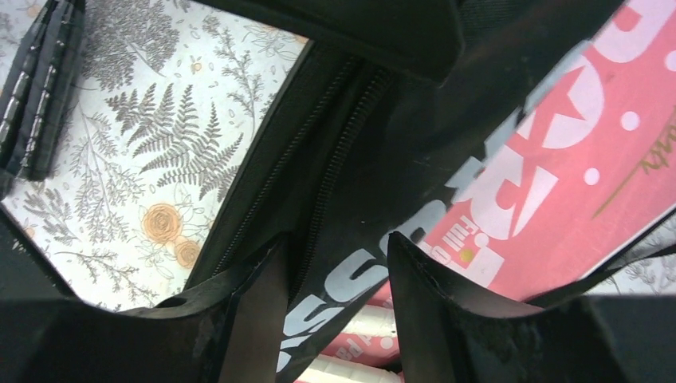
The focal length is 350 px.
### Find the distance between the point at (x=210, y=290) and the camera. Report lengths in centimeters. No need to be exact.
8 centimeters or so.

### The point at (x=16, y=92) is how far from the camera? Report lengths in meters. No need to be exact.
Depth: 0.32 meters.

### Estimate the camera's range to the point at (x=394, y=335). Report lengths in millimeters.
Looks like 297 millimeters.

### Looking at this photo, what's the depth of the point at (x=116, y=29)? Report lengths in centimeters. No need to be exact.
Approximately 34 centimeters.

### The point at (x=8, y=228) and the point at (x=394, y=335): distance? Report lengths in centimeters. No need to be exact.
Somewhere around 40 centimeters.

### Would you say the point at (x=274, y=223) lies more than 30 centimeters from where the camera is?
no

